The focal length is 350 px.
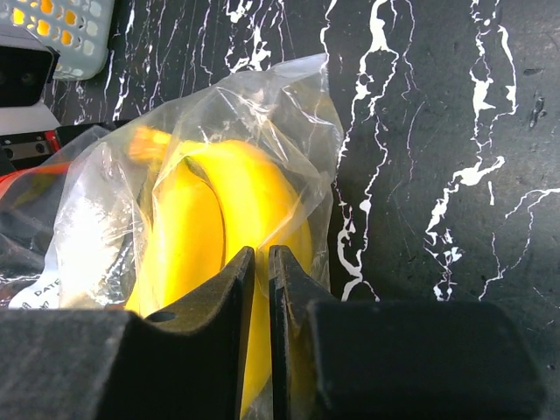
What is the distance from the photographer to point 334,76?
0.717 ft

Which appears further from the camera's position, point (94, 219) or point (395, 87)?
point (395, 87)

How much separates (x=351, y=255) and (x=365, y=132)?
7.3 centimetres

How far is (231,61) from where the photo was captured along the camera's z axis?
0.922 ft

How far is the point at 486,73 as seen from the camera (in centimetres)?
16.5

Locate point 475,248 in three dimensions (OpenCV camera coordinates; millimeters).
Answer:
(93, 17, 163)

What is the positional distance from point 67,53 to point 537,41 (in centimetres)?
44.2

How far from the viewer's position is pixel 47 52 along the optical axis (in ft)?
0.697

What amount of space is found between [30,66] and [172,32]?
0.544 ft

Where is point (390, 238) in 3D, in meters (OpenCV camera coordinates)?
(0.060, 0.014, 0.189)

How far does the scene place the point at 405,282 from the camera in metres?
0.182

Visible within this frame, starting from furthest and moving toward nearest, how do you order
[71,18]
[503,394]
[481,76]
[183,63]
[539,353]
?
[71,18] → [183,63] → [481,76] → [539,353] → [503,394]

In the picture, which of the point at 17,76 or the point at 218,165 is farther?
the point at 17,76

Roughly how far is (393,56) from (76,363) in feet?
0.690

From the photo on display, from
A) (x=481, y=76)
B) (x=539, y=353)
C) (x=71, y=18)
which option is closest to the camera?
(x=539, y=353)

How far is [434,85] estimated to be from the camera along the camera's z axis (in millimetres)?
180

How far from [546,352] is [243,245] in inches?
5.35

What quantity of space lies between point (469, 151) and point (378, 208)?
0.054 m

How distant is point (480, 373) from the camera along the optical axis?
0.032 metres

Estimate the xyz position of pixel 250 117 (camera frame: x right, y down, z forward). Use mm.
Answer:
(-15, -49, 176)

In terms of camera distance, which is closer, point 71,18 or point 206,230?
point 206,230

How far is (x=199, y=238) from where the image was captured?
0.153 m

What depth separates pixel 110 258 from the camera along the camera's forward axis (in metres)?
0.165
